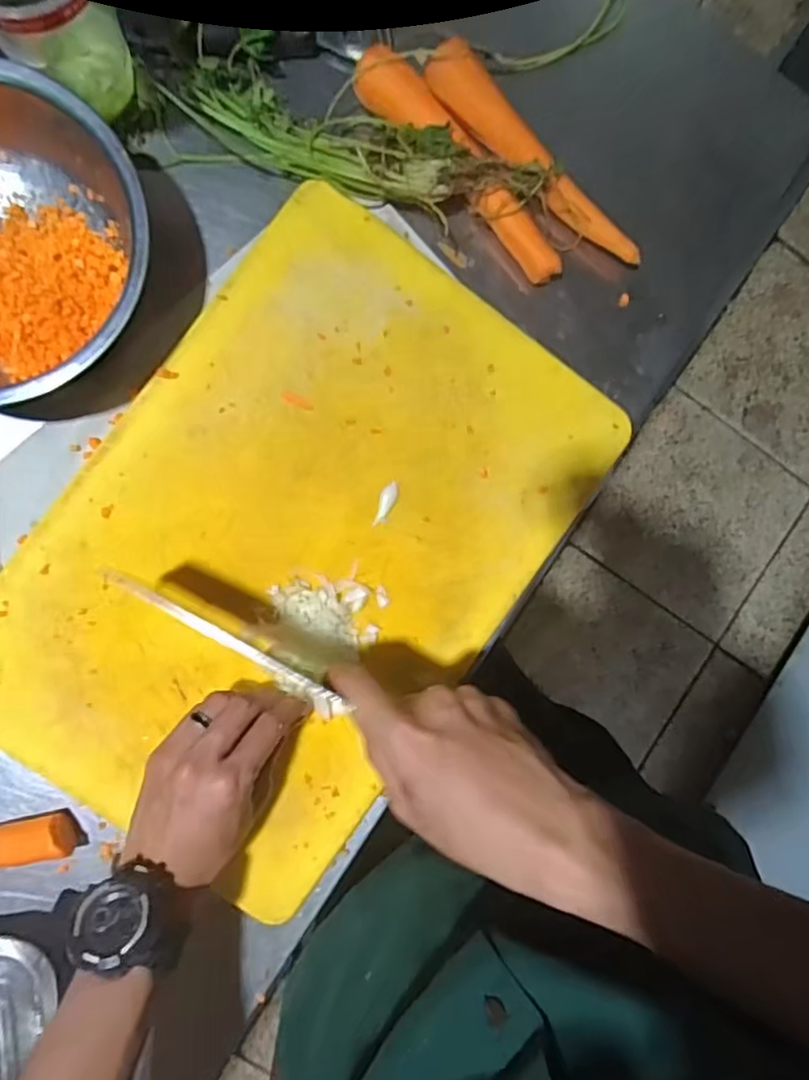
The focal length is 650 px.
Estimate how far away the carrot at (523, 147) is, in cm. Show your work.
Opposite edges: (441, 43), (627, 265)
Actual span ≈ 20.8 cm
Apparent span = sqrt((627 - 441)^2 + (265 - 43)^2) = 290 px
Depth = focal length * actual span / apparent span = 650 * 20.8 / 290 = 46.6 cm
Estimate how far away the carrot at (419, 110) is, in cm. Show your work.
Opposite edges: (361, 58), (562, 271)
Actual span ≈ 20.8 cm
Apparent span = sqrt((562 - 361)^2 + (271 - 58)^2) = 293 px
Depth = focal length * actual span / apparent span = 650 * 20.8 / 293 = 46.1 cm
